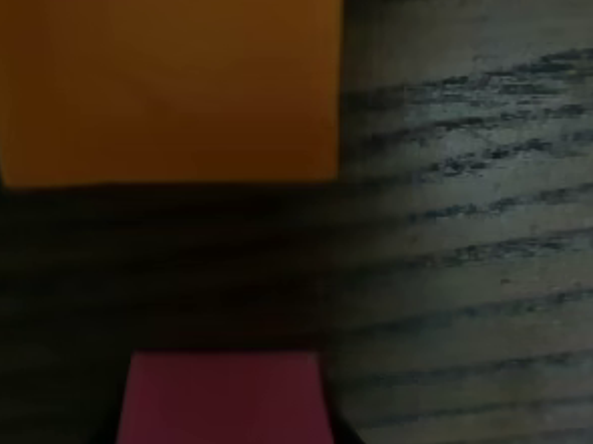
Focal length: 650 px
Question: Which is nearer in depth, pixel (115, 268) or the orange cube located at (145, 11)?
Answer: the orange cube located at (145, 11)

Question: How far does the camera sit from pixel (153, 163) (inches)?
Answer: around 1.9 inches

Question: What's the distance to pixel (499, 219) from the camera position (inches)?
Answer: around 3.3 inches

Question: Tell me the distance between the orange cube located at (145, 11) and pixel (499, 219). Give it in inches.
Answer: around 2.2 inches

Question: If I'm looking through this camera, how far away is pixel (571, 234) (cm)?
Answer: around 8.6 centimetres

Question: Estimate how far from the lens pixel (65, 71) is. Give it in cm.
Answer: around 4.3 centimetres

